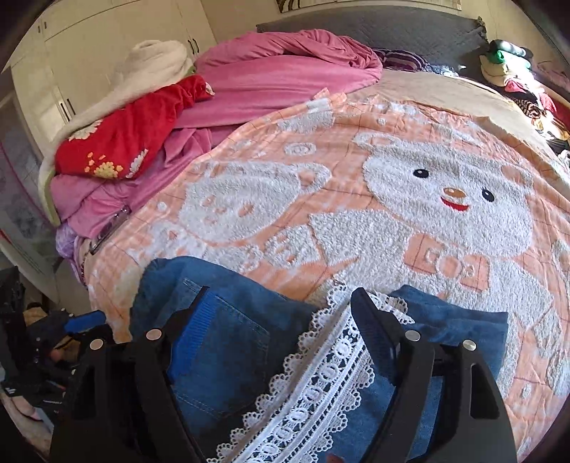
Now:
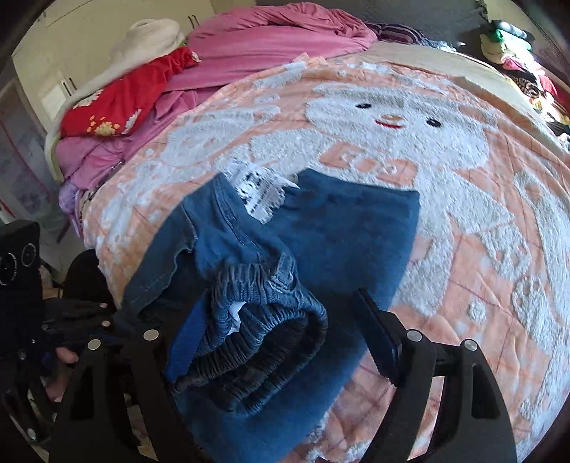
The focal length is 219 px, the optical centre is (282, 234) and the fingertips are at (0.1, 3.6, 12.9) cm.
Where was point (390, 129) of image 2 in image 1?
[459, 213]
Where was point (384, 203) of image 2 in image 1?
[487, 336]
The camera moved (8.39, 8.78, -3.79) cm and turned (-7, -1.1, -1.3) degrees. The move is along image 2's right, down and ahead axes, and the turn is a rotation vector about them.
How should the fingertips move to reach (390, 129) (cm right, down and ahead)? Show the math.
Match in image 1: (459, 213)
Lens distortion: too large to triangulate
Estimated depth ≈ 23.3 cm
Right of the camera ≈ 13.9 cm
Down from the camera ≈ -13.4 cm
From the fingertips = (right, down, depth) - fingertips = (13.9, -13.4, 23.3) - (0.1, 3.6, 12.9) = (13.8, -17.0, 10.4) cm
Between the fingers? no
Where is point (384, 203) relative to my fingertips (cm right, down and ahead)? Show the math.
Match in image 1: (487, 336)
Lens distortion: too large to triangulate
Estimated depth ≈ 13.5 cm
Right of the camera ≈ 6.8 cm
Down from the camera ≈ -2.0 cm
From the fingertips = (right, down, depth) - fingertips = (6.8, -2.0, 13.5) - (0.1, 3.6, 12.9) = (6.7, -5.6, 0.6) cm
Between the fingers? no
